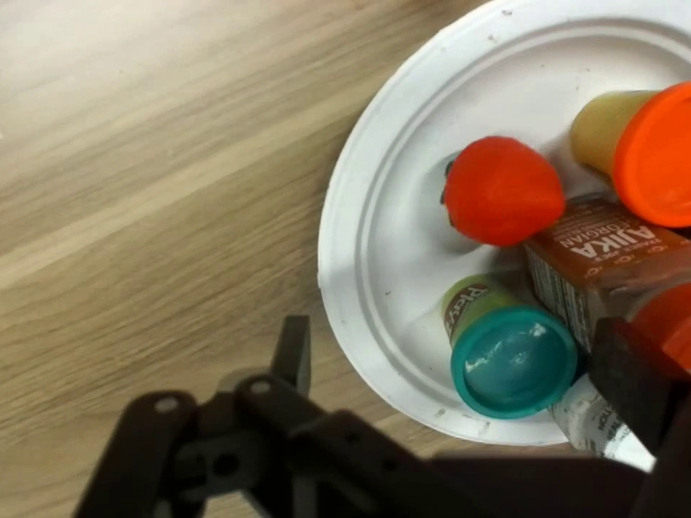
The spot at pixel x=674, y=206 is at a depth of 0.191 m.
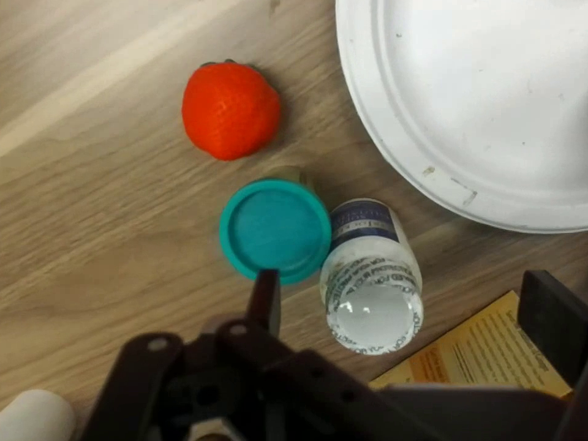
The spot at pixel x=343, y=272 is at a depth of 0.187 m.
